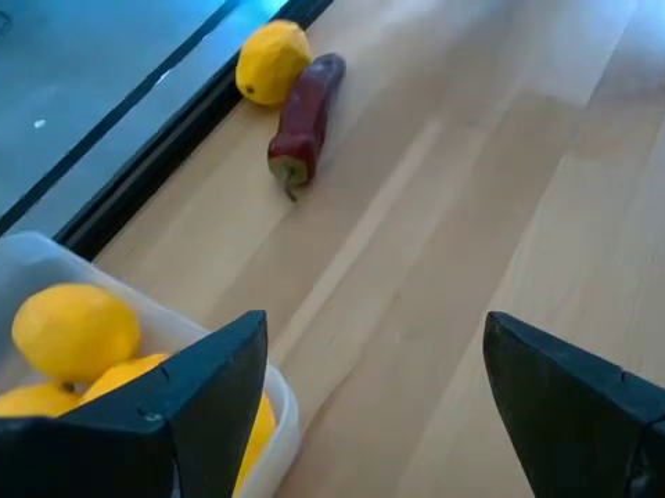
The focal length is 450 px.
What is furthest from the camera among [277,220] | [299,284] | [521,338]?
[277,220]

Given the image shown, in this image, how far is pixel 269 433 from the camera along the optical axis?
0.196m

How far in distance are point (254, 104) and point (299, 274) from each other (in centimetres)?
16.1

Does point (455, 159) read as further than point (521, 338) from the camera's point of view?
Yes

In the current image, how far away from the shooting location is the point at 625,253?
0.252 metres

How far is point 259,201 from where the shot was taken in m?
0.311

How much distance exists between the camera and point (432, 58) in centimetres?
35.7

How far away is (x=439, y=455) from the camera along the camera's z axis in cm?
21.5

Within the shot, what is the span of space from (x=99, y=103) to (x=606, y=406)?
2107 millimetres

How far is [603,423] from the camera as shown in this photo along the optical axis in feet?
0.208

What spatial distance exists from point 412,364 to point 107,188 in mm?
235

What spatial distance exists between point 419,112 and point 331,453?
23.8 cm

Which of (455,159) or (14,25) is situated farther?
(14,25)

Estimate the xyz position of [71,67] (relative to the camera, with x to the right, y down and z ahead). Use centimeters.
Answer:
(-114.5, -79.9, 197.5)

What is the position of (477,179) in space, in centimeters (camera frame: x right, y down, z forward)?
(9.5, -4.6, 29.3)

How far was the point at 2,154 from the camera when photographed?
1758 millimetres

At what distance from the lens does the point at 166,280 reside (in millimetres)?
290
